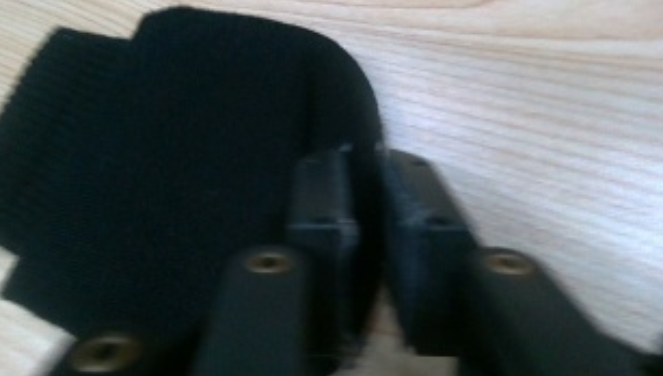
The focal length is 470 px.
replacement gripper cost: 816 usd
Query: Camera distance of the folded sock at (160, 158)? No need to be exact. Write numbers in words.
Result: Eleven centimetres
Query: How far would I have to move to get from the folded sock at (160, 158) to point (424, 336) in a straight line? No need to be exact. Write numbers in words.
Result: Seven centimetres
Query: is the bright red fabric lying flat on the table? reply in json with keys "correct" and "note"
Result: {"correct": false, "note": "the fabric on the table is black, not red"}
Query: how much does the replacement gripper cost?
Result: 816 usd
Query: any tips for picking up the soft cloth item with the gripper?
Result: pinch a rounded edge between the fingers and lift slowly so it doesn't slip or unfold.
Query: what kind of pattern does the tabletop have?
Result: light wood grain
